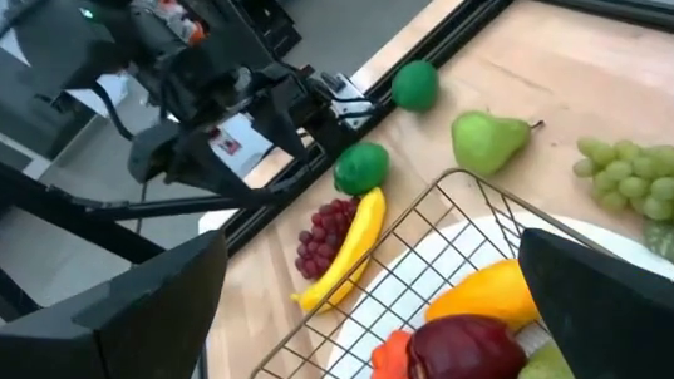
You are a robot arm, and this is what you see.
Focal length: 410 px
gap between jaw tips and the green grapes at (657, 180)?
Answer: 321 mm
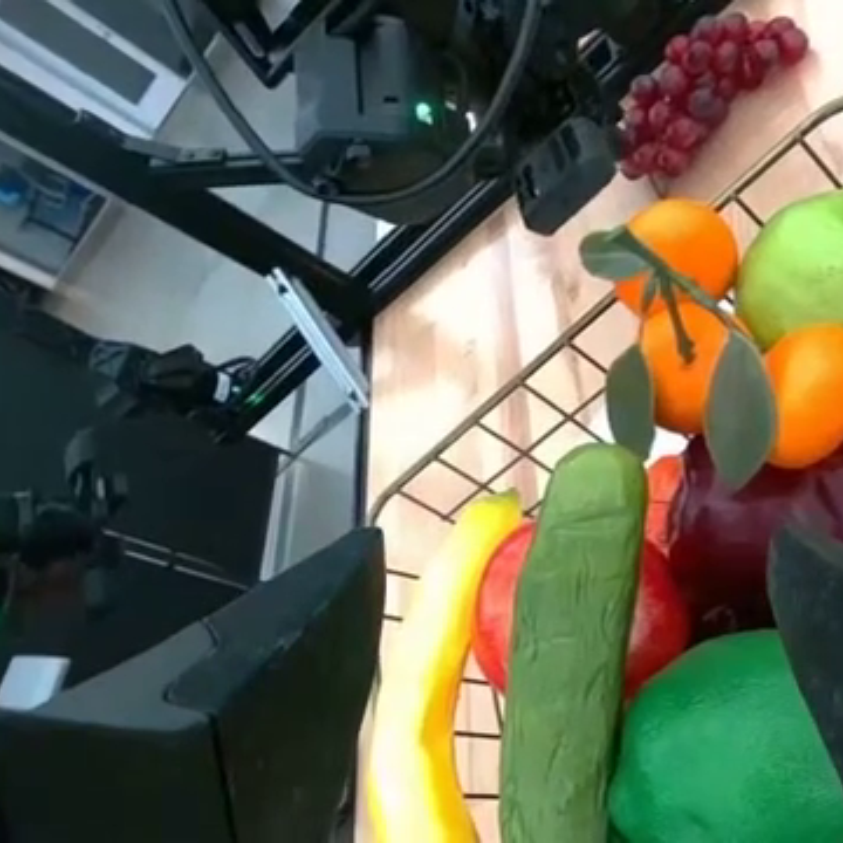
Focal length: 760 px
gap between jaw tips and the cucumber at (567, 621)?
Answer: 107 mm
